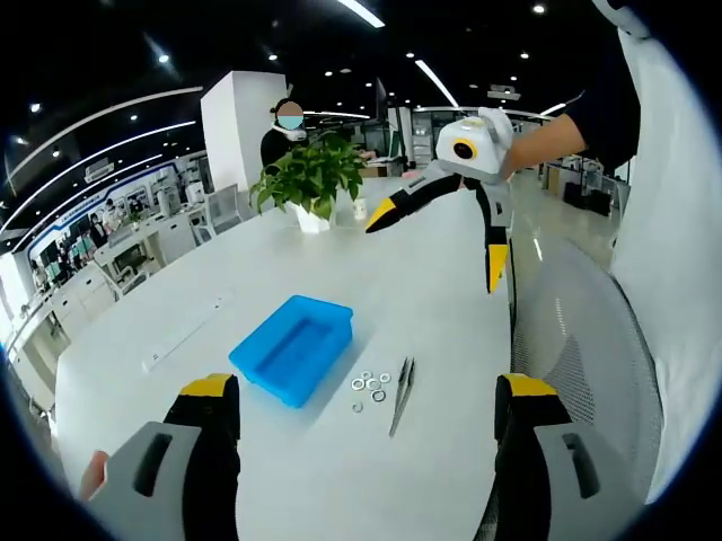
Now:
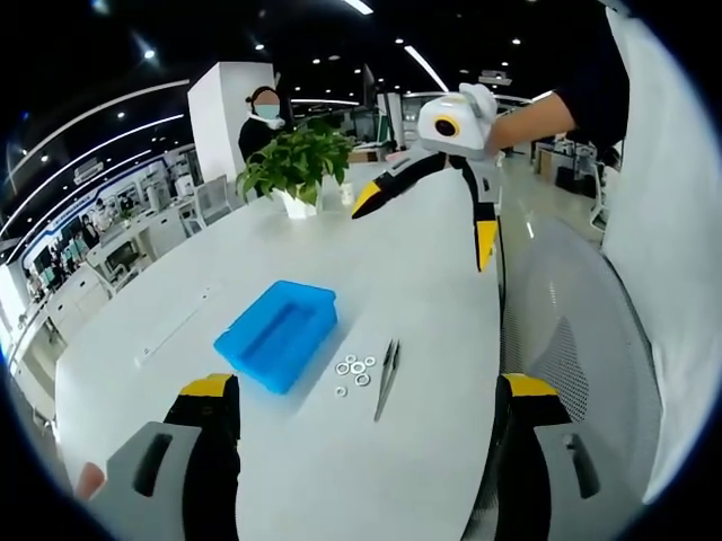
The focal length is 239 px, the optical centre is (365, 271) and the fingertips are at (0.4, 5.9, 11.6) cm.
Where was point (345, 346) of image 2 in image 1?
[361, 362]
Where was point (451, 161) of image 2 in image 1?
[466, 183]
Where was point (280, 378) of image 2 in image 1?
[296, 392]
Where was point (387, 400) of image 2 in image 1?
[402, 417]
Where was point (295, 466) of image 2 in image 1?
[309, 477]
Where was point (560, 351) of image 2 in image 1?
[568, 369]
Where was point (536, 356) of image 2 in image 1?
[544, 374]
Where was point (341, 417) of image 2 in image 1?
[355, 432]
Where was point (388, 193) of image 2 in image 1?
[403, 210]
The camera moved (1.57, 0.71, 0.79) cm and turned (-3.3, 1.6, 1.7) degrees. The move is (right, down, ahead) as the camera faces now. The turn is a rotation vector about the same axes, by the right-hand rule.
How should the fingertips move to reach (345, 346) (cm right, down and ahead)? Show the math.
Match in image 1: (361, 362)
Lens distortion: small
Without the rotation = (361, 362) rotated by (3.3, -1.6, -1.7) degrees = (357, 347)
Shift in x = 357 - 345 = 12 px
Pixels from centre = 357 - 365 = -8 px
Depth = (focal length * move right - pixels from centre * move ahead) / shift = (239 * 1.57 - (-8) * 0.79) / 12 = (375.23 - (-6.32)) / 12 = 381.55 / 12 = 31.8 cm
Right of the camera: about -2.8 cm
Down from the camera: about 10.3 cm
Offset = (right, down, depth) - fingertips = (-2.8, 10.3, 31.8) - (0.4, 5.9, 11.6) = (-3.2, 4.4, 20.2) cm
Between the fingers? no
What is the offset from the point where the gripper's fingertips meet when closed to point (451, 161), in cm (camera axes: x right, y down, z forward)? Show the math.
Match in image 1: (466, 183)
Lens distortion: too large to triangulate
Depth: about 25.1 cm
Right of the camera: about 10.3 cm
Down from the camera: about -13.2 cm
Offset = (right, down, depth) - fingertips = (10.3, -13.2, 25.1) - (0.4, 5.9, 11.6) = (9.9, -19.1, 13.5) cm
Between the fingers? no
